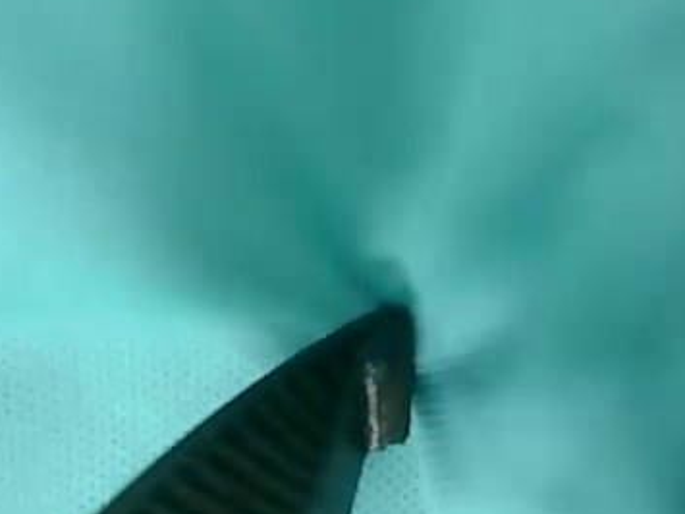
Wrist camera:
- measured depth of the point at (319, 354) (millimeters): 121
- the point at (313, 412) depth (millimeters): 110
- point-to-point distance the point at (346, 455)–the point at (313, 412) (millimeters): 7
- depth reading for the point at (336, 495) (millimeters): 107
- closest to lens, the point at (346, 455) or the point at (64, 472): point at (346, 455)
